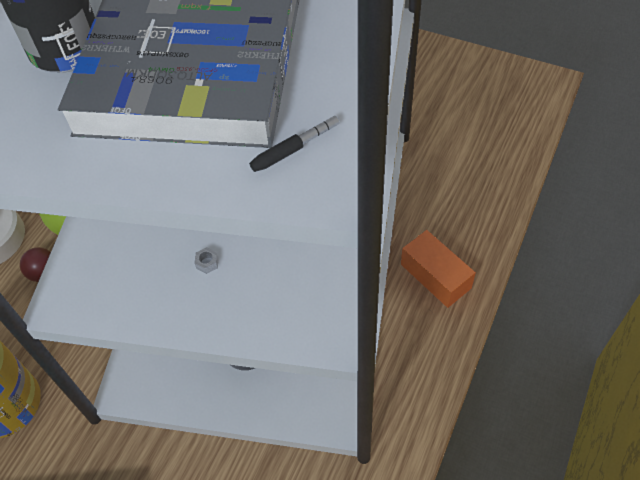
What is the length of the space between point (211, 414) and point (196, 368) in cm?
5.8

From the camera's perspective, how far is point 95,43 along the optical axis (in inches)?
19.26

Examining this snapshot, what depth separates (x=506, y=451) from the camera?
1607 mm

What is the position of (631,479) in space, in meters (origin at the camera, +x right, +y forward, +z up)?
(0.422, 0.997, -0.324)

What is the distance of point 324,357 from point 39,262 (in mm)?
451

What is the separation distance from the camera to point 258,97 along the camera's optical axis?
456 mm

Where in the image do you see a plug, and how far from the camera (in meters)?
[290,145], 0.455 meters

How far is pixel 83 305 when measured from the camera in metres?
0.645

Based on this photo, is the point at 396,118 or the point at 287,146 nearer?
the point at 287,146

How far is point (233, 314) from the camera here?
2.080ft

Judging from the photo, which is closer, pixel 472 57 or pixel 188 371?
pixel 188 371

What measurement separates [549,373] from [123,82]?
4.774ft

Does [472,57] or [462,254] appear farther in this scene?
[472,57]

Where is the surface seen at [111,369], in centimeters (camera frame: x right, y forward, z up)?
(-23.6, 83.4, -14.7)

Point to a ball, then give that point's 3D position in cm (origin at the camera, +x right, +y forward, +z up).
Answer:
(34, 263), at (-34.5, 89.0, -2.8)

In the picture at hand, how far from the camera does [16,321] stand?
2.023 ft

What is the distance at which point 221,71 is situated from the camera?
470 millimetres

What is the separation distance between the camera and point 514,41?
231.1cm

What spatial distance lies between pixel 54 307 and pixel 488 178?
585mm
